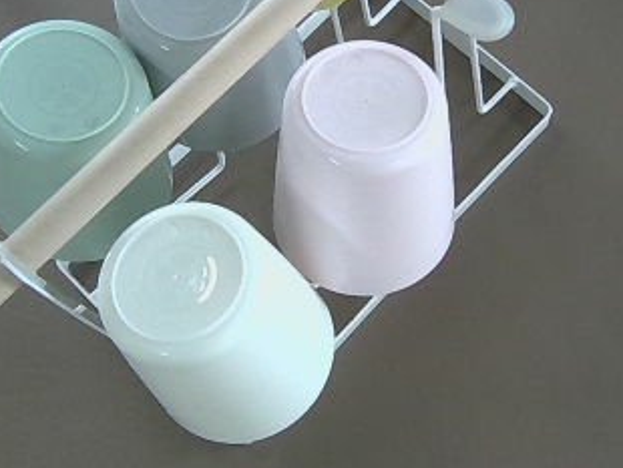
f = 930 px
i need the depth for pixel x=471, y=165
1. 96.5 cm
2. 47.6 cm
2. 47.6 cm

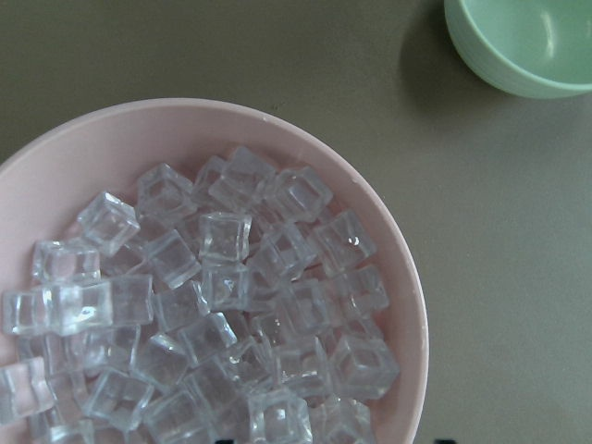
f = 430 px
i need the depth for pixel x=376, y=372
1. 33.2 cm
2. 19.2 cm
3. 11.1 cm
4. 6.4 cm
2. 19.2 cm

